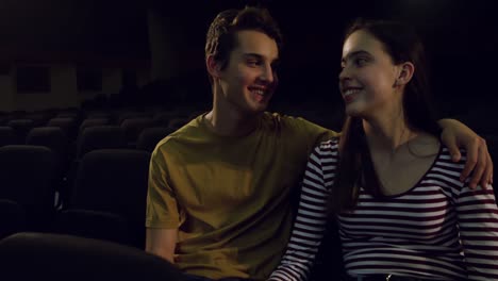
Given the t-shirt sleeve at (x=161, y=196) and the seat backrest at (x=114, y=185), return the one closer to the camera.
(a) the seat backrest
(b) the t-shirt sleeve
Answer: (b)
What's the depth of the point at (x=296, y=141) in this frame?
(a) 265cm
(b) 187cm
Answer: (a)
Depth reading at the point at (x=396, y=204)?
(a) 228cm
(b) 451cm
(c) 320cm
Answer: (a)
